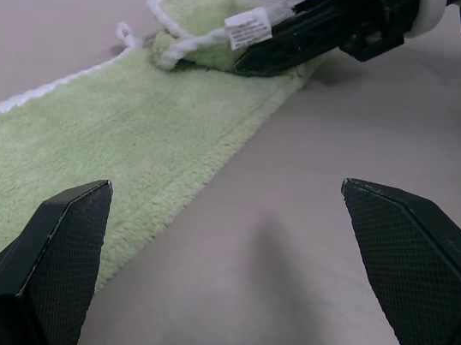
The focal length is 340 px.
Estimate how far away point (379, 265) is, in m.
0.085
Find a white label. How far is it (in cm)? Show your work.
Location: (247, 28)
Edge pixels: (228, 35), (269, 21)
Size in the image = √((269 − 228)² + (35 − 21)²) = 43 px
Real size ≈ 2.6 cm
Distance from the camera = focal length × real size ÷ size in the image = 340 × 2.6 ÷ 43 = 20.6 cm
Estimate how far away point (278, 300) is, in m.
0.119
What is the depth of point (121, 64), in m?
0.236
